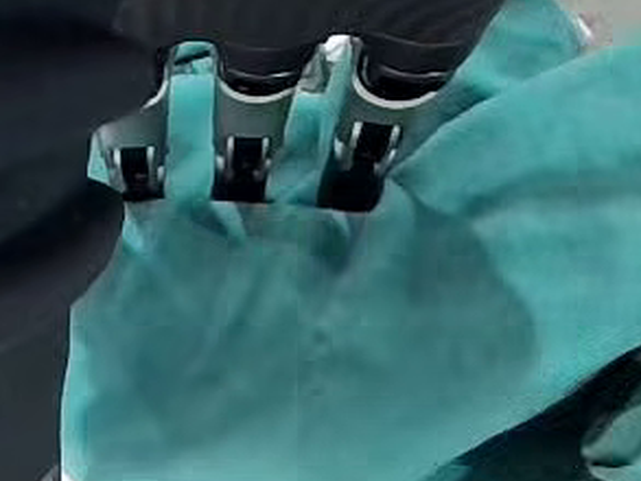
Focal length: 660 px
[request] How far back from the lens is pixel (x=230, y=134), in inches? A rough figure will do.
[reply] 6in
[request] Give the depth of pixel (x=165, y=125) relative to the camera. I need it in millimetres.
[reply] 137mm
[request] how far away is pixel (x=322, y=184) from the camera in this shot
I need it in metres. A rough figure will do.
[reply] 0.16m
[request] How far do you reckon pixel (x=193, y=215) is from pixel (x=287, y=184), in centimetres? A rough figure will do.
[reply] 3cm
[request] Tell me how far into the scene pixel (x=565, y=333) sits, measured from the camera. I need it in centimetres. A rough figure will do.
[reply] 14cm
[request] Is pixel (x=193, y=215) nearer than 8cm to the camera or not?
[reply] no
